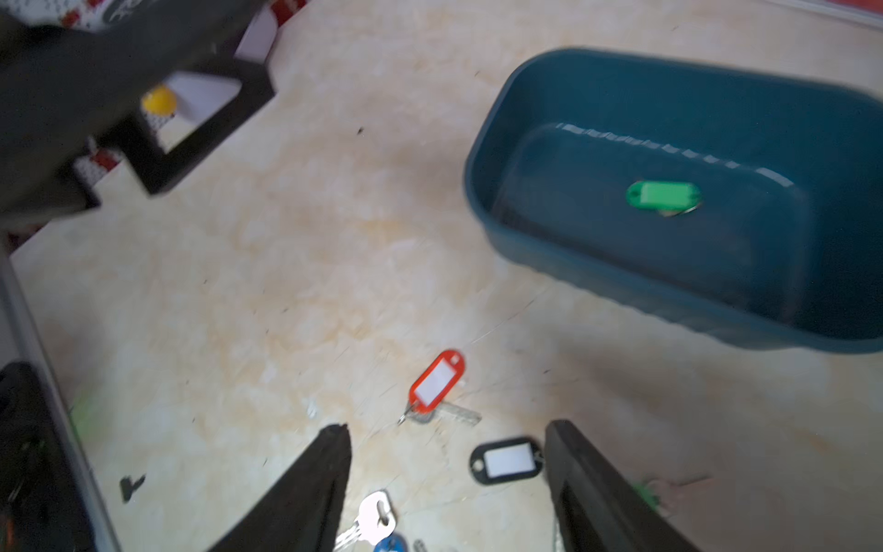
Taken left-right from the claw, the green-tagged key is located 161 mm right.
Only counting the approach direction, the green-tagged key is forward of the fingertip plane by 186 mm.
To line the gripper up with the green-tagged key in its own frame, it must move 29 mm up.
